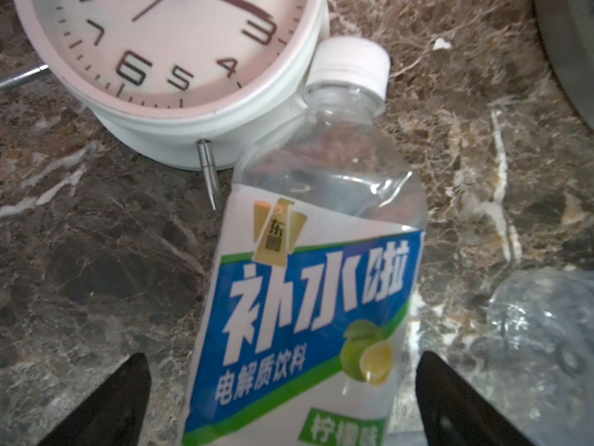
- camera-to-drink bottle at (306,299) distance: 0.088 m
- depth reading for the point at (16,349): 0.139 m
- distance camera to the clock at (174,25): 0.098 m
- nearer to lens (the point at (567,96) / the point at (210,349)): the point at (210,349)
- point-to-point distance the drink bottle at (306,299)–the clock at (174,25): 0.095 m
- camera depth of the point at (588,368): 0.108 m
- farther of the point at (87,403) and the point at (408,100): the point at (408,100)
